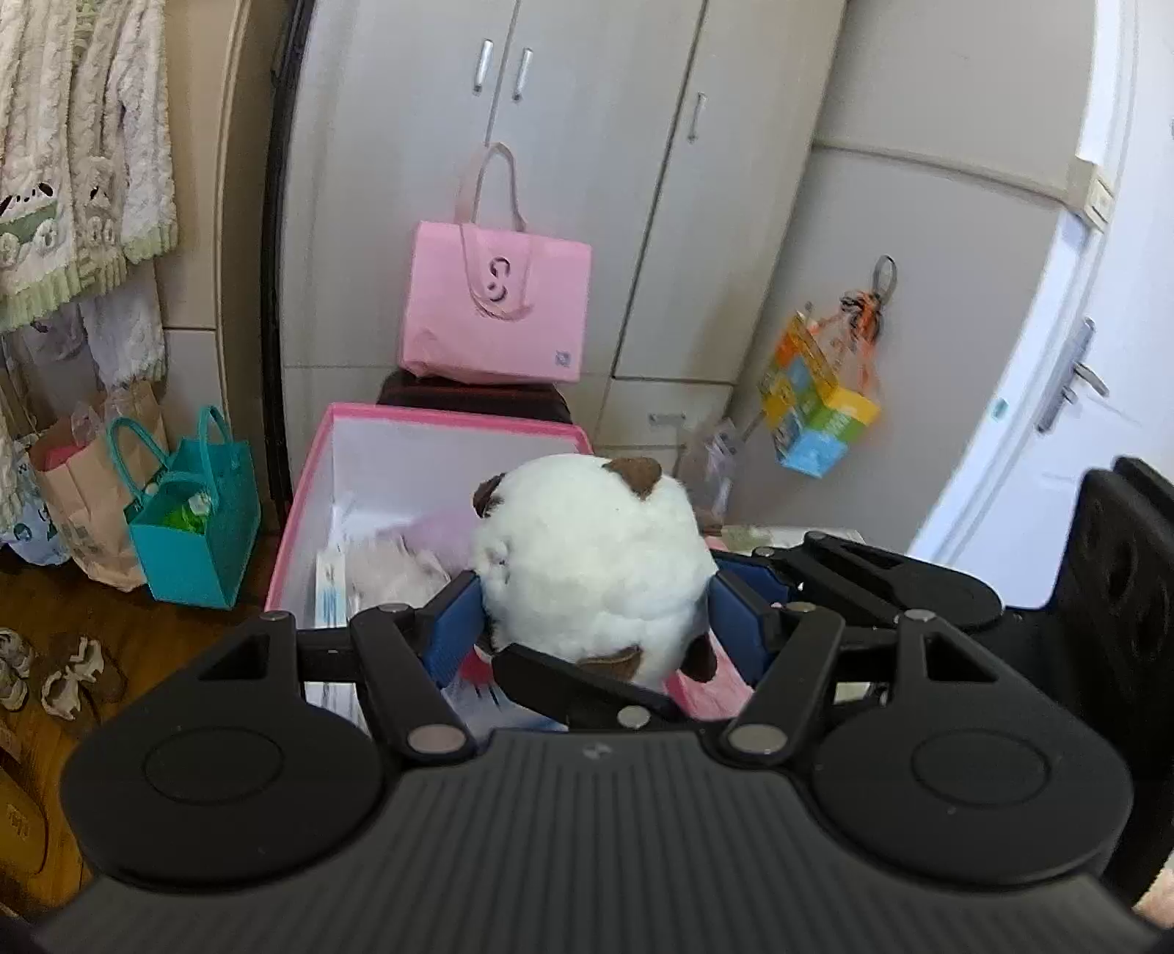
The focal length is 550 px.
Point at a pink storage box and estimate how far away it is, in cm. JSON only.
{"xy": [309, 507], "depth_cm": 32.0}
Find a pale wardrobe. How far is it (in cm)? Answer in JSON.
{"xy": [588, 184], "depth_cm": 93.8}
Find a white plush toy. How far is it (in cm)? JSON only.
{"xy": [588, 558], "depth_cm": 12.6}
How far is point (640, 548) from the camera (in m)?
0.128
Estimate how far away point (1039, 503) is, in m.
0.830
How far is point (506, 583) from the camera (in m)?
0.130
